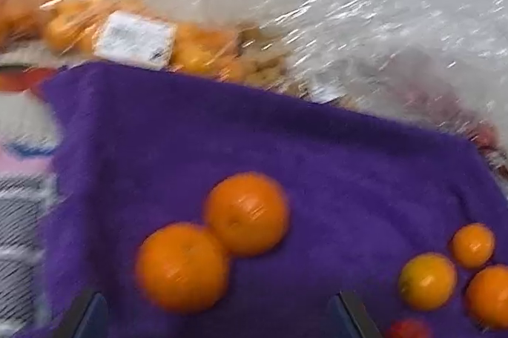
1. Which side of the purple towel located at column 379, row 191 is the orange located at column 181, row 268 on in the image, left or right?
left
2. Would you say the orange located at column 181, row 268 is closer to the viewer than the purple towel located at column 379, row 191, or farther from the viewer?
closer
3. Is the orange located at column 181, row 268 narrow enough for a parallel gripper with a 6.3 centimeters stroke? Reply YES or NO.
YES
